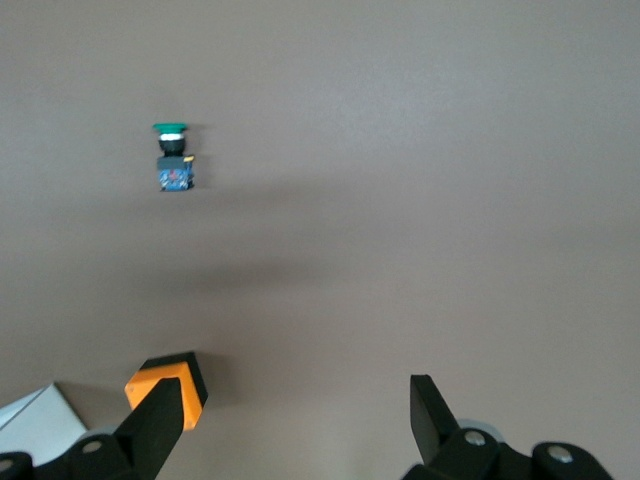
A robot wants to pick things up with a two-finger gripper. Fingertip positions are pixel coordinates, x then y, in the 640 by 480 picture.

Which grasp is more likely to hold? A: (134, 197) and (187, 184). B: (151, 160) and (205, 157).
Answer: B

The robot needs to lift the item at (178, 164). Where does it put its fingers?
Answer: [[153, 159], [202, 155]]

